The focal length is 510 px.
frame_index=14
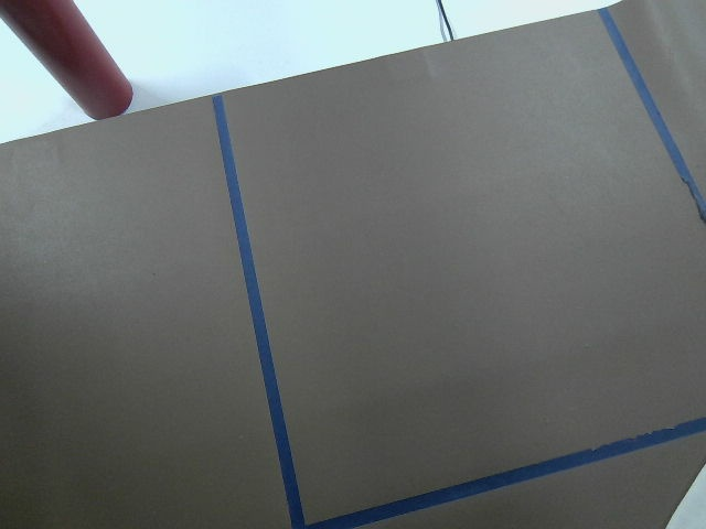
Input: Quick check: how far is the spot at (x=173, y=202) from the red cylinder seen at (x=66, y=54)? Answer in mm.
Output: 198 mm
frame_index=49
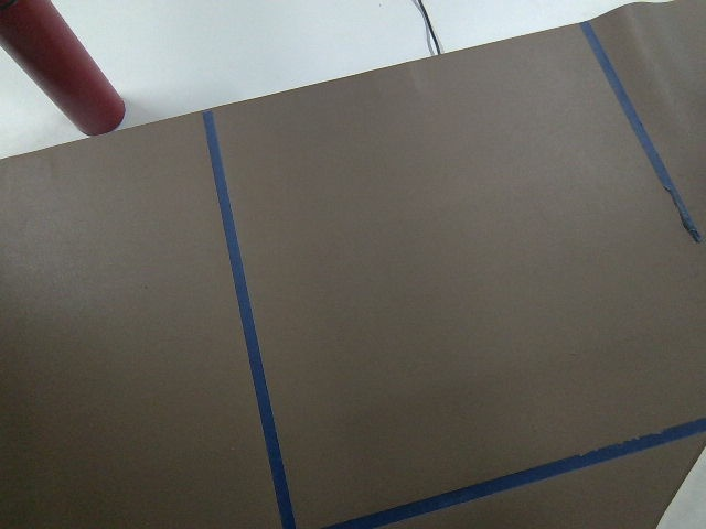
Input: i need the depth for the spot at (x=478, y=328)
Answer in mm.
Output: 435 mm
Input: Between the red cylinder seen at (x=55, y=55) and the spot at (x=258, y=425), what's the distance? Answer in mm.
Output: 408 mm
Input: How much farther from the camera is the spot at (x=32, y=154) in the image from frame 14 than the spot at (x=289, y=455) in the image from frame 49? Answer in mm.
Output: 82 mm
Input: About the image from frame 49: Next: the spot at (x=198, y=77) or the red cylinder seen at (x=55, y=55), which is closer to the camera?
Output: the red cylinder seen at (x=55, y=55)
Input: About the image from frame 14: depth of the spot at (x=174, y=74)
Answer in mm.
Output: 633 mm
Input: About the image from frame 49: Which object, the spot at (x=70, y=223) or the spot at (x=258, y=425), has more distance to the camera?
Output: the spot at (x=70, y=223)
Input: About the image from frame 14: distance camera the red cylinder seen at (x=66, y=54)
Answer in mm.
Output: 508 mm
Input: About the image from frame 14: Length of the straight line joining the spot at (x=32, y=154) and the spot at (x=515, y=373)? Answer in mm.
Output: 485 mm
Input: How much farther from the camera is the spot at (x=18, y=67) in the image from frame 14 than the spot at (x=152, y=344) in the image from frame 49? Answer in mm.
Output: 187 mm
